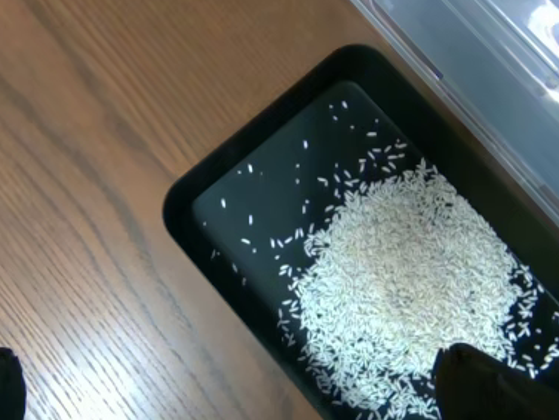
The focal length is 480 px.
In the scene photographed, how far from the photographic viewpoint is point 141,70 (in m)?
0.357

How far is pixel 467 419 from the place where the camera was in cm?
9.0

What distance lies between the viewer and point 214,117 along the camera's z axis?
357mm

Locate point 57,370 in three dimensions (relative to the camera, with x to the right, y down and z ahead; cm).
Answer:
(-15.7, 11.3, 32.5)

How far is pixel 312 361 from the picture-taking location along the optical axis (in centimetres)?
34.0

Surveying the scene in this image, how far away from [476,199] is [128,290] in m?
0.257

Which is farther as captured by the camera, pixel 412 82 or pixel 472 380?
pixel 412 82

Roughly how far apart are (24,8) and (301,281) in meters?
0.301

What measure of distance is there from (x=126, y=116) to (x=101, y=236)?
0.301ft

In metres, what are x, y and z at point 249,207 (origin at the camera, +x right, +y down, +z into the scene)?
(-0.022, -0.002, 0.349)

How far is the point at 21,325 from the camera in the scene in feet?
1.069

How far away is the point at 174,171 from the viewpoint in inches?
13.75

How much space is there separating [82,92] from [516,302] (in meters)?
0.350

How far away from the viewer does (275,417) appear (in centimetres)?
33.4

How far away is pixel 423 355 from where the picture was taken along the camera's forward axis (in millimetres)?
346

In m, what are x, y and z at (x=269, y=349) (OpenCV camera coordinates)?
(-0.008, 0.097, 0.337)

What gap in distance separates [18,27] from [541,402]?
407 millimetres

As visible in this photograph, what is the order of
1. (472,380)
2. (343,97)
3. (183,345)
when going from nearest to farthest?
1. (472,380)
2. (183,345)
3. (343,97)

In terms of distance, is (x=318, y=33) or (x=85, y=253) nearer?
(x=85, y=253)

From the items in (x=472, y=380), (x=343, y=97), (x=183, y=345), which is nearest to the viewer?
(x=472, y=380)

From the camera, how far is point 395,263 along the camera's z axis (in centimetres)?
35.2

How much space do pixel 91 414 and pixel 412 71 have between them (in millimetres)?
340

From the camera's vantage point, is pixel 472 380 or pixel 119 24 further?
pixel 119 24
